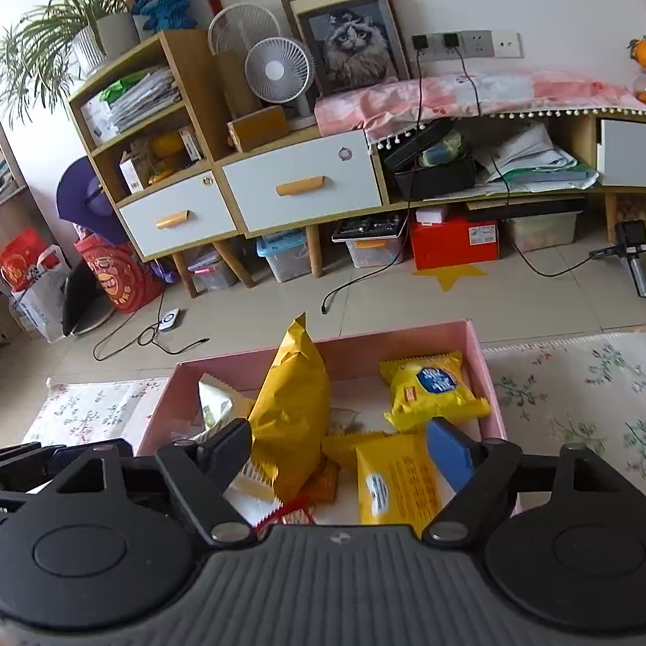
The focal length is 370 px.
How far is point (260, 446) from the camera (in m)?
0.190
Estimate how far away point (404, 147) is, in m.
0.728
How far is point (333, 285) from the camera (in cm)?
101.1
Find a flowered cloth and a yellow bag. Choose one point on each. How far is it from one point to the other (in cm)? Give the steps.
Flowered cloth: pixel (627, 395), depth ~ 21.4 cm
Yellow bag: pixel (287, 418), depth ~ 21.0 cm
Gap across the image ~ 24.8 cm
Depth gap = 21.4 - 21.0 = 0.4 cm
Total distance = sqrt(gap across the image**2 + depth gap**2) = sqrt(24.8**2 + 0.4**2) = 24.8 cm
